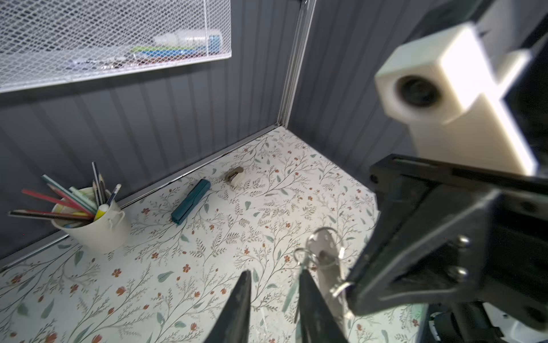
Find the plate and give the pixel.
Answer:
(324, 246)

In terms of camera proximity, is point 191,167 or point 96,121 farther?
point 191,167

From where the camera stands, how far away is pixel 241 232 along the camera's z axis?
0.53 meters

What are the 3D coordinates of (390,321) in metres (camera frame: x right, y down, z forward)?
(0.273, 0.327, 0.448)

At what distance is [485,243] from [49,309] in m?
0.64

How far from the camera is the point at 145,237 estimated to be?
476mm

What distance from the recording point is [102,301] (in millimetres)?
385

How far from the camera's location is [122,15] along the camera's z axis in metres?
0.28

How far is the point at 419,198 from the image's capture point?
0.365 ft

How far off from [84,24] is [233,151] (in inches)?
19.39

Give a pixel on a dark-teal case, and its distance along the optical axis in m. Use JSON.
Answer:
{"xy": [191, 201], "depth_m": 0.530}

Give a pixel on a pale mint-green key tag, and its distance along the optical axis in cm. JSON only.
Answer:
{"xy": [288, 302], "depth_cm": 42.5}

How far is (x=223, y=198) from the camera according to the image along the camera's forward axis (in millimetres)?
587

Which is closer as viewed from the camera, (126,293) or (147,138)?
(126,293)

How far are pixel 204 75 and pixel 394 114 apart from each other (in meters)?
0.54

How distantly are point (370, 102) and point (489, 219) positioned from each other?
62.5cm

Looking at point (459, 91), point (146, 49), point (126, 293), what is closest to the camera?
point (459, 91)

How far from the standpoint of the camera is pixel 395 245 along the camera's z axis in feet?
0.33

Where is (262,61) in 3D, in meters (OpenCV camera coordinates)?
(-0.038, -0.347, 0.647)

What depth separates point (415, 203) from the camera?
0.365 ft
